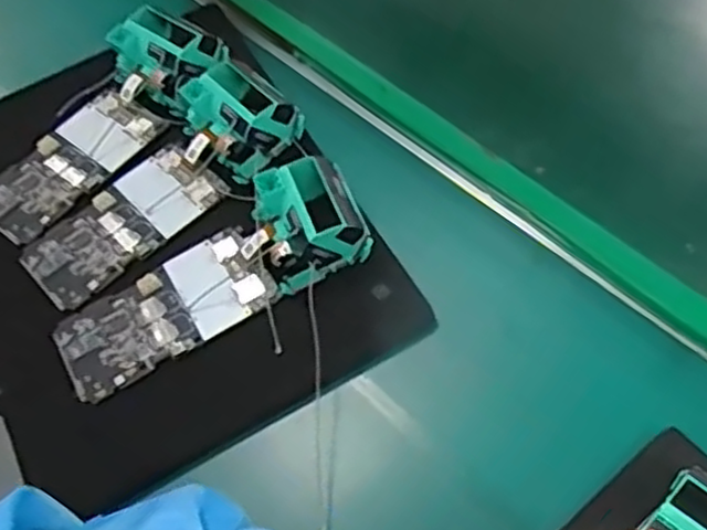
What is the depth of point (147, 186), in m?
0.491
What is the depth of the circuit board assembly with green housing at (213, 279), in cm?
47.0
